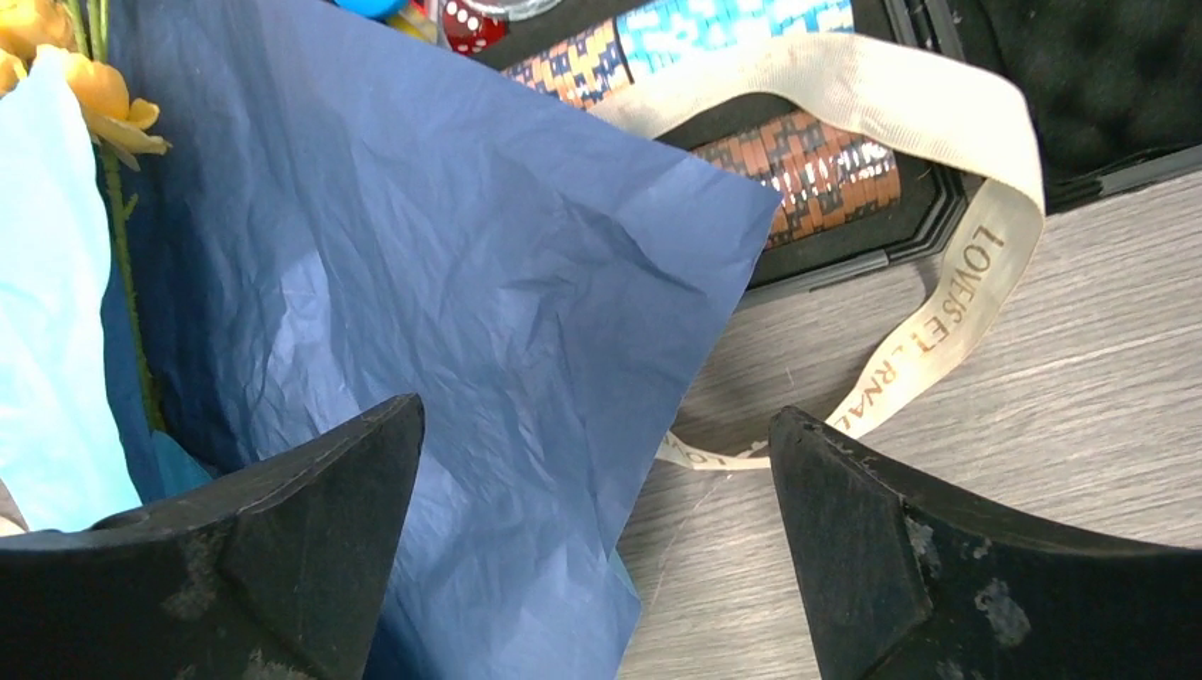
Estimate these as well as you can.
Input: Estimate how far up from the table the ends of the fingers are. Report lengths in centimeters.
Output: about 12.4 centimeters
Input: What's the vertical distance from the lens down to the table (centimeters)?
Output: about 26.4 centimeters
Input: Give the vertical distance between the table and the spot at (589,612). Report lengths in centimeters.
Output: about 4.5 centimeters
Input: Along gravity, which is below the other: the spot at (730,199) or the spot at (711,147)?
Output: the spot at (711,147)
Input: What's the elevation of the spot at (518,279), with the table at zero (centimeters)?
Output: about 7.8 centimeters
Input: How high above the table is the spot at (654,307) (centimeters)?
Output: about 9.6 centimeters
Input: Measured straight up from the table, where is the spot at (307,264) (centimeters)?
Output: about 1.8 centimeters
